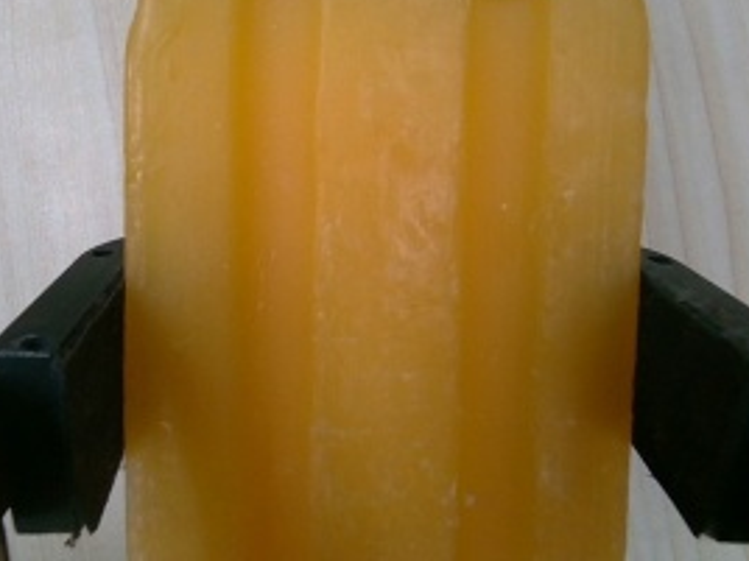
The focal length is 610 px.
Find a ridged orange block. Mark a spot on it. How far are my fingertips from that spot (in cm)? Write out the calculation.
Where the fingertips would meet: at (357, 261), depth ≈ 11.2 cm
Ridged orange block: at (387, 241), depth ≈ 7.6 cm
Ahead = object depth - fingertip depth = 7.6 - 11.2 = -3.6 cm
Right of the fingertips ≈ 0.1 cm
Down from the fingertips ≈ -0.5 cm
Distance = sqrt(ahead^2 + right^2 + down^2) = sqrt((-3.6)^2 + 0.1^2 + (-0.5)^2) = 3.6 cm
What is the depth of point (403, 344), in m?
0.077
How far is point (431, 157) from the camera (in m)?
0.076
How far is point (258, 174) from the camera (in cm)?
7.8
